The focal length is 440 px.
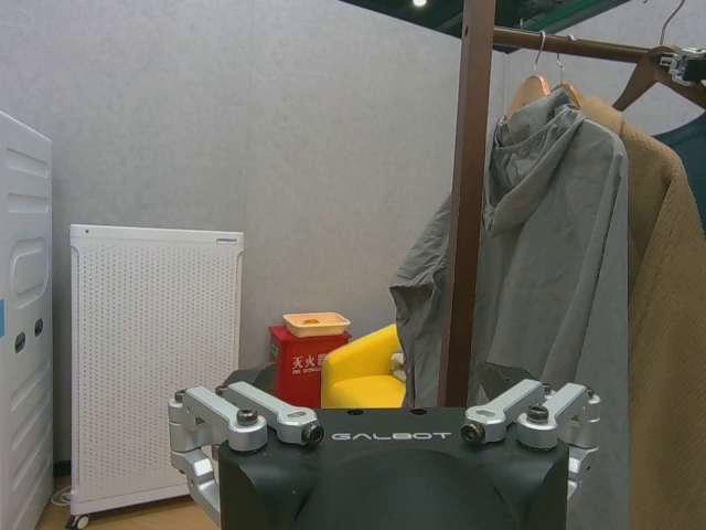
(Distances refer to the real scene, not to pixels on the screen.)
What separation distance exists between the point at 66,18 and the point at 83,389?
4.495 feet

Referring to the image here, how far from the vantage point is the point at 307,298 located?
2.165 m

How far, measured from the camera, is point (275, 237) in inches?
81.17

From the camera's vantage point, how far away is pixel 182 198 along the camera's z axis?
1.866 meters

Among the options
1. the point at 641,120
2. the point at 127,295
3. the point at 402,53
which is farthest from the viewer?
the point at 402,53

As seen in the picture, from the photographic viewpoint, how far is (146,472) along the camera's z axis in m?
1.579

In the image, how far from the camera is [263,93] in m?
1.962

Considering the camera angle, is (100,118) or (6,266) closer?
(6,266)

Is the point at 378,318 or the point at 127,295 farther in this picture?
the point at 378,318

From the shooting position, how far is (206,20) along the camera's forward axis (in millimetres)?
1828

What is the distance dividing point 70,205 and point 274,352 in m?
1.025

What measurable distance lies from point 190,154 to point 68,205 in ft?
1.678

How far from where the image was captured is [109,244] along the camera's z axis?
1422 mm

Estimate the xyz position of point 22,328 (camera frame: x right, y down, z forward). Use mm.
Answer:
(-944, 164, 1218)

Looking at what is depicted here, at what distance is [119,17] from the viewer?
169.1 centimetres

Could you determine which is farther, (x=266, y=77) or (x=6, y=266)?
(x=266, y=77)

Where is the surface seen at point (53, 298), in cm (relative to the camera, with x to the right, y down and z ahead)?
(-118.1, 11.0, 168.1)

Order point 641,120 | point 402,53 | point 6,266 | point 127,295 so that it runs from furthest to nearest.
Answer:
point 402,53, point 641,120, point 127,295, point 6,266

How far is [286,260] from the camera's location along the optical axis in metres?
2.095

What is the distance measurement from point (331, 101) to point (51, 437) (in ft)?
6.097

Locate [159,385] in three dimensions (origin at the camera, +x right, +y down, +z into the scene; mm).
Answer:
(-705, 414, 1551)

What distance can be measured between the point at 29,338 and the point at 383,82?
1.859 m

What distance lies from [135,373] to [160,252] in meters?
0.436
